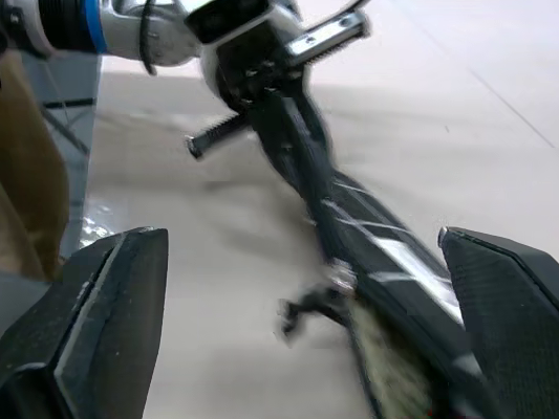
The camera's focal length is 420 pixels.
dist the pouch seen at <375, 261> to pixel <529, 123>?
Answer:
about 0.302 m
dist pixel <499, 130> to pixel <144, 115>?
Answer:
about 0.311 m
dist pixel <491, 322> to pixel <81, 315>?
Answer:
about 0.075 m
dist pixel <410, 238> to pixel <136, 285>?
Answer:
about 0.153 m
